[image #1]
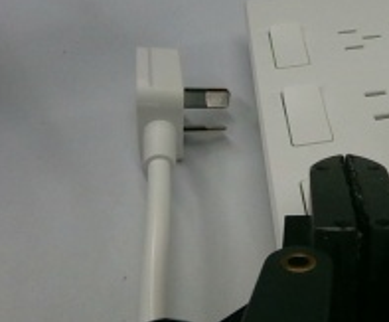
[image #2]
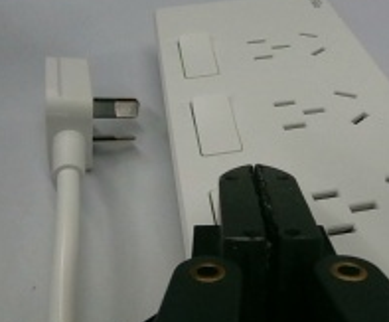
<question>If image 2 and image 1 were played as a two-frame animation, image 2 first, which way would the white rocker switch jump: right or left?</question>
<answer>right</answer>
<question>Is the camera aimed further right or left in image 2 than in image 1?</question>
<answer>right</answer>
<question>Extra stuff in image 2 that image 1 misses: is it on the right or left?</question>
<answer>right</answer>
